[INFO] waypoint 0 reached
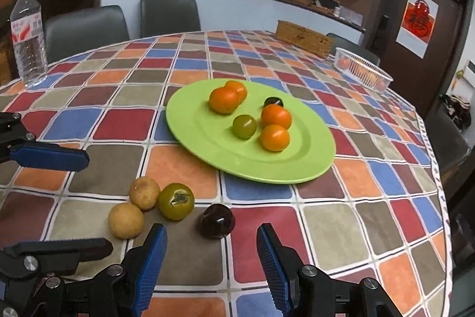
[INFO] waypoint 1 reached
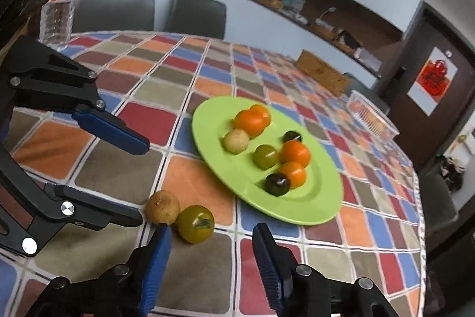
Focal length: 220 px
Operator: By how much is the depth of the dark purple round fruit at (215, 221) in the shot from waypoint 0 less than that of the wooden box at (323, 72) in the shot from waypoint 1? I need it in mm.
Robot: 649 millimeters
